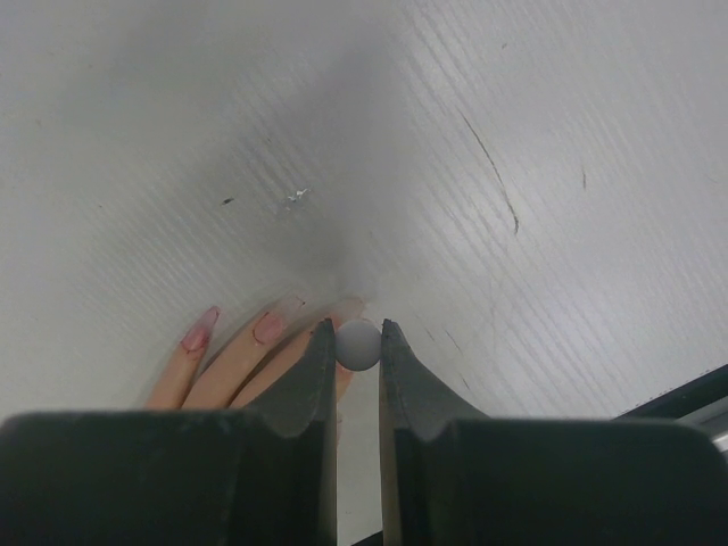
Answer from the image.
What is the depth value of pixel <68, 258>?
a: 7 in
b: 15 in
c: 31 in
a
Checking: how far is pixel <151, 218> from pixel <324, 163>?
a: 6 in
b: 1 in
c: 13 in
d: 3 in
d
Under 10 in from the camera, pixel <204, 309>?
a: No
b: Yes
b
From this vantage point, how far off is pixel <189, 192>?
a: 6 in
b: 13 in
a
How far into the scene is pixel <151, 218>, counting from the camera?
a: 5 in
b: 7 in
b
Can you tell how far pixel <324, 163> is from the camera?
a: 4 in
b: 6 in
b
